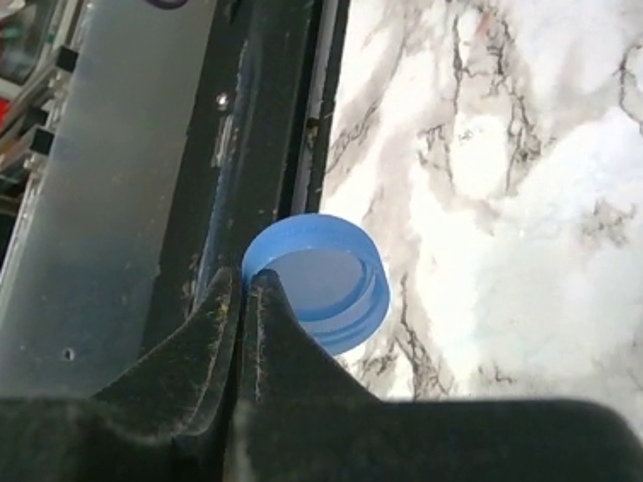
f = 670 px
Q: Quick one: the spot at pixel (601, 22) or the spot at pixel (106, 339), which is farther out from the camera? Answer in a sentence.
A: It's the spot at pixel (106, 339).
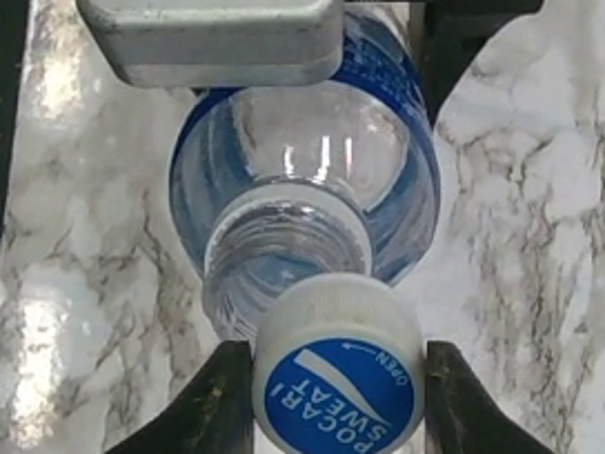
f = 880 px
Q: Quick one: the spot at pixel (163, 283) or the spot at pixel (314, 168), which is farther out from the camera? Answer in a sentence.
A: It's the spot at pixel (163, 283).
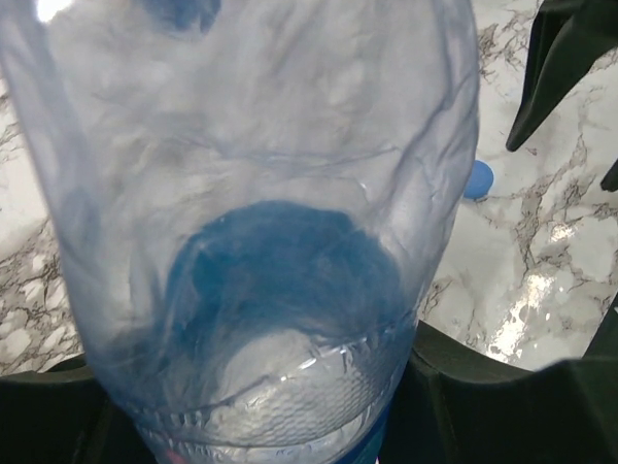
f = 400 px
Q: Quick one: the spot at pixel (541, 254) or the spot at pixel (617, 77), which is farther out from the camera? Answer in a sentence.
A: It's the spot at pixel (617, 77).
